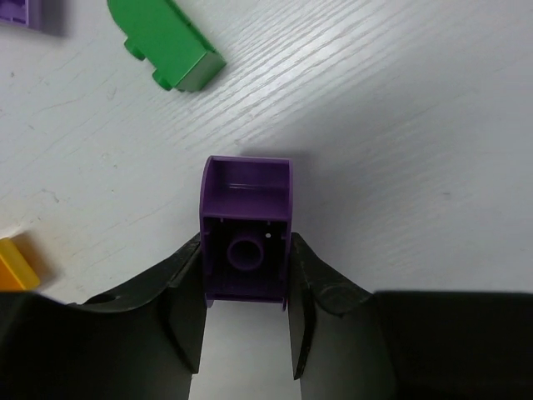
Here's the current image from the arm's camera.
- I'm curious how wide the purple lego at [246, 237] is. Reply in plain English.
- The width across the purple lego at [246, 237] works out to 33 mm.
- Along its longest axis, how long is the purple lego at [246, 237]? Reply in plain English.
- The true length of the purple lego at [246, 237], not its pixel size, is 58 mm.
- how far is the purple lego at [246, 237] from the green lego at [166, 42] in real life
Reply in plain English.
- The real-world distance between the green lego at [166, 42] and the purple lego at [246, 237] is approximately 78 mm.
